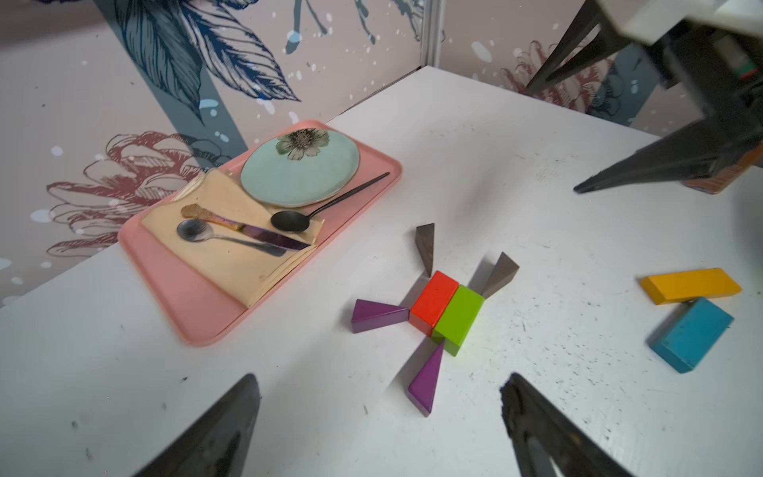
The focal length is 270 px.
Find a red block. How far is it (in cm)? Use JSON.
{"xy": [441, 289], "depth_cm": 29.9}
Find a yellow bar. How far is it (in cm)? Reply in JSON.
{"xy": [674, 287], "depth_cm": 30.7}
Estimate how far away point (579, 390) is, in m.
0.26
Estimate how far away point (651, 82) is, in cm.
52.3
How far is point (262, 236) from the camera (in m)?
0.38
